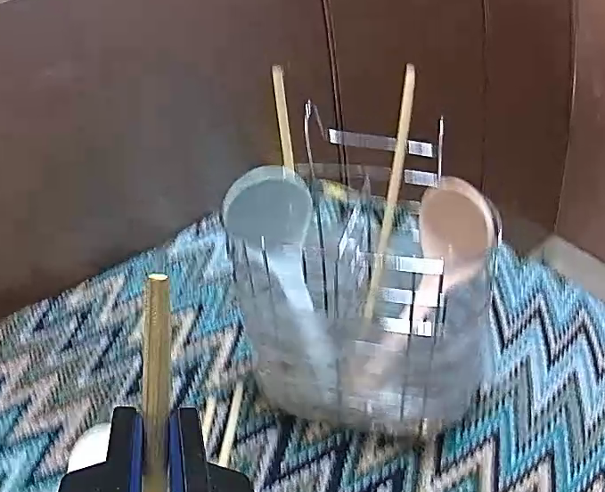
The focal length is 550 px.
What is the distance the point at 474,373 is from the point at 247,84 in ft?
1.11

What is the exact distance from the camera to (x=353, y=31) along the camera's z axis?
558mm

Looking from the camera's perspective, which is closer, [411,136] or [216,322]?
[216,322]

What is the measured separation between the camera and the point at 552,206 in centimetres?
105.9

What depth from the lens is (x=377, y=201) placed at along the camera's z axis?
0.30 m

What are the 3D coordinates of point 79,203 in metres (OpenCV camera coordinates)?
(-0.191, -0.038, 0.447)

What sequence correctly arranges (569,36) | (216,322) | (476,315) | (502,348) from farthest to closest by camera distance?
(569,36) → (216,322) → (502,348) → (476,315)

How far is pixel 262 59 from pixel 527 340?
1.108ft

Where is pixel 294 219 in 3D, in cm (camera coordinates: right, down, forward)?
(-0.4, -1.4, 30.4)

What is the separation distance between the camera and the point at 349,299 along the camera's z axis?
0.883 ft

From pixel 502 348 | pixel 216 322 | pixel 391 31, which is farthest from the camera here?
pixel 391 31

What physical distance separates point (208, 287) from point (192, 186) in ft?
0.38

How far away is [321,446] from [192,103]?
12.41 inches

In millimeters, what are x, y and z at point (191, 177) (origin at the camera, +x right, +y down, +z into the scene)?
(-103, -65, 509)

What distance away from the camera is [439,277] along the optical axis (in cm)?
26.5

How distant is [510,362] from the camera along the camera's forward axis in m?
0.36

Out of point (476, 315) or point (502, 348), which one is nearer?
point (476, 315)

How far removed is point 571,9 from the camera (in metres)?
0.84

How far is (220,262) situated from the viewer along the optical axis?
0.47 meters

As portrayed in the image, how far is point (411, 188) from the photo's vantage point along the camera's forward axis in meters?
0.30

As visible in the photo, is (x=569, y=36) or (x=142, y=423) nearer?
(x=142, y=423)

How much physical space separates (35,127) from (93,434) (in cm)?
24.7

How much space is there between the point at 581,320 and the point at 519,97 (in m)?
0.54
